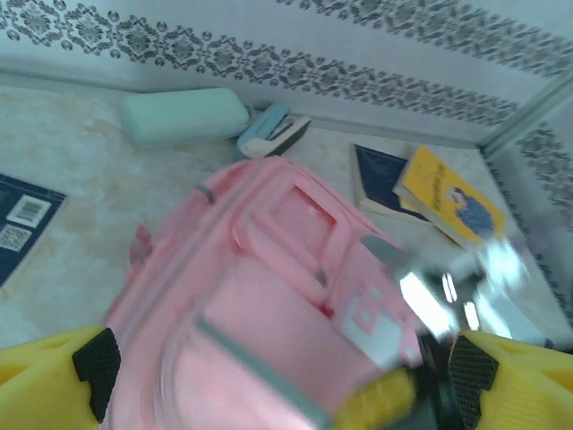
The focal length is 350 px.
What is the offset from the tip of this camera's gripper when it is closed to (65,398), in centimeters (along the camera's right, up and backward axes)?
(-4.7, -0.4, 2.0)

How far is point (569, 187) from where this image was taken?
26.35 inches

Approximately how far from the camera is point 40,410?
0.067m

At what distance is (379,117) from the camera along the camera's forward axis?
0.689 metres

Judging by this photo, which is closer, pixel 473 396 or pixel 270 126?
pixel 473 396

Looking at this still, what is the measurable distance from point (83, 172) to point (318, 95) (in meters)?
0.393

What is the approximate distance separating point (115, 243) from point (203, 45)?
30.4 centimetres

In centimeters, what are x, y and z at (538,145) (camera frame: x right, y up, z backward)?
(53.7, 15.1, -72.5)

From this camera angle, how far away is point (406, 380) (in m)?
0.197

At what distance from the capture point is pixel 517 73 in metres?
0.645

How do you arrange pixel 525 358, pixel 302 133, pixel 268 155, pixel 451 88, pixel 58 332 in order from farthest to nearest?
pixel 451 88
pixel 302 133
pixel 268 155
pixel 58 332
pixel 525 358

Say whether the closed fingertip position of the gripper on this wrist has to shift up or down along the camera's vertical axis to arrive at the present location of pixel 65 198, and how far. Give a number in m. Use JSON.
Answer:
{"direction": "up", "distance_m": 0.057}

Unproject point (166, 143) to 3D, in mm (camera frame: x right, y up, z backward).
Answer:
(-155, 100, -475)

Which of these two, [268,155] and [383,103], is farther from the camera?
[383,103]

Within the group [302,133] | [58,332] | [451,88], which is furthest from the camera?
[451,88]

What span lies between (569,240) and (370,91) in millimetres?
476

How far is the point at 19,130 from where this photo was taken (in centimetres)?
43.4

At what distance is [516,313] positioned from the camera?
56.3 cm

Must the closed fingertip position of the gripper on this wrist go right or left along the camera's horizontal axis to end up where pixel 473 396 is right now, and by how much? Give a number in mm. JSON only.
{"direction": "right", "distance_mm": 46}

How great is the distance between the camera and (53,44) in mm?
467

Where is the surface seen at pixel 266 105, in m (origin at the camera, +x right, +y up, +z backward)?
(-0.025, 0.198, -0.618)

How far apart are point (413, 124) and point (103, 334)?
74.2cm

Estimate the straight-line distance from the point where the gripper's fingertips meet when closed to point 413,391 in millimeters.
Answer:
130

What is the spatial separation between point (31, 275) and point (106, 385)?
13.53 inches

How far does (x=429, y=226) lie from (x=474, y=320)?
45.3cm

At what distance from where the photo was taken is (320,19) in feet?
1.627
